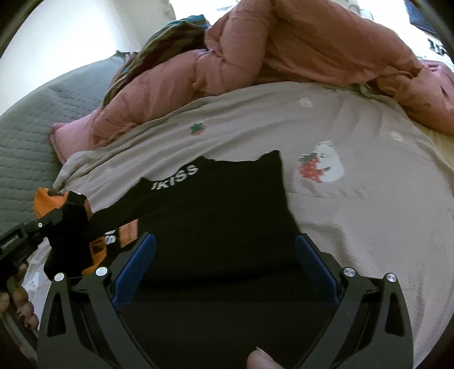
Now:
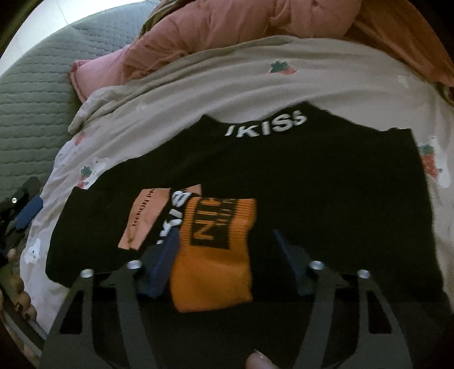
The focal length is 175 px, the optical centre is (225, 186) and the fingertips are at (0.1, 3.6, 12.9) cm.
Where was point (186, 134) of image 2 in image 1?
[133, 189]
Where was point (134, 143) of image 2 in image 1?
[104, 198]
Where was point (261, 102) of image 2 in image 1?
[177, 161]
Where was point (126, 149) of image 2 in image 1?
[100, 202]
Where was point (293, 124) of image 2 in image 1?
[187, 175]
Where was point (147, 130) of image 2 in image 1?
[112, 189]
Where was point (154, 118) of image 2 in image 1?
[116, 180]
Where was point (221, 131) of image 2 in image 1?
[150, 186]
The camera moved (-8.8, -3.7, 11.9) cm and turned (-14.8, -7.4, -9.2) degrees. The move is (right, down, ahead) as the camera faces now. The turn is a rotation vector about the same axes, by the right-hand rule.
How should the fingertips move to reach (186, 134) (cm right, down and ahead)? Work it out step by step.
Match in image 1: (133, 189)
Lens distortion: too large to triangulate
Depth by eye ≈ 20.7 cm
Right of the camera ≈ -4.8 cm
Down from the camera ≈ -6.5 cm
From the fingertips = (right, down, depth) − fingertips = (-4.8, -6.5, 20.7) − (0.1, 3.6, 12.9) = (-4.9, -10.1, 7.8) cm
Between the fingers? no
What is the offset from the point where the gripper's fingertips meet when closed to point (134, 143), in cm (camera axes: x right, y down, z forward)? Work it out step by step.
Match in image 1: (104, 198)
Lens distortion: too large to triangulate
Depth by eye ≈ 25.7 cm
Right of the camera ≈ -15.2 cm
Down from the camera ≈ -7.2 cm
From the fingertips = (right, down, depth) − fingertips = (-15.2, -7.2, 25.7) − (0.1, 3.6, 12.9) = (-15.3, -10.8, 12.8) cm
Between the fingers? no
